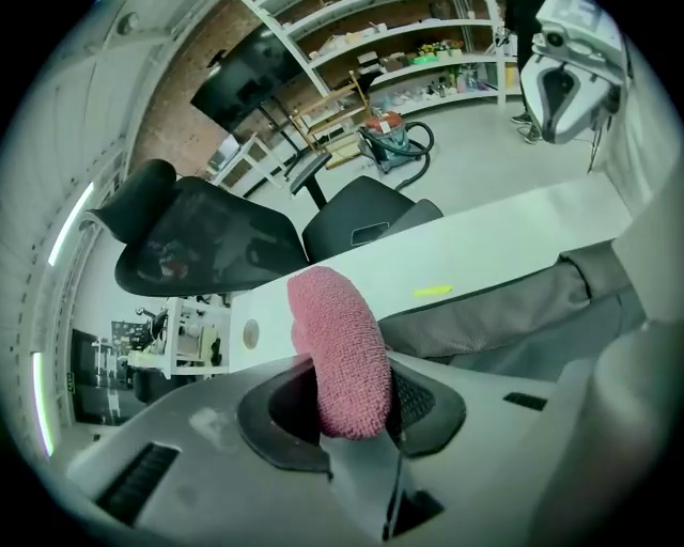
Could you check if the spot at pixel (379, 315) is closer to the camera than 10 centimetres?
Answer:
Nope.
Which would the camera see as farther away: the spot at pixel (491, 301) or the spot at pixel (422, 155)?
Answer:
spot at pixel (422, 155)
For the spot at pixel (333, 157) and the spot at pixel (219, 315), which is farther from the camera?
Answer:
spot at pixel (219, 315)
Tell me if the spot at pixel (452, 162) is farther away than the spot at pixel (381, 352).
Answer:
Yep.
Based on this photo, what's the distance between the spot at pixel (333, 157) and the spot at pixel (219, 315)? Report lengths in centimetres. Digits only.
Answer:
245.7
